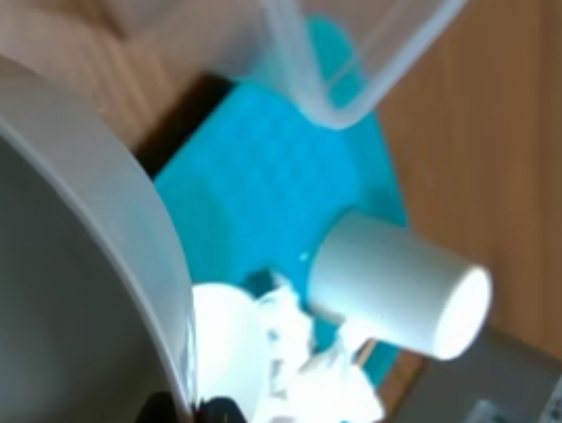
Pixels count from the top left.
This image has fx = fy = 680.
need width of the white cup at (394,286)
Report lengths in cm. 6.0 centimetres
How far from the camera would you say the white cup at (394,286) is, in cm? 38.1 centimetres
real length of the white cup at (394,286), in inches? 3.9 inches
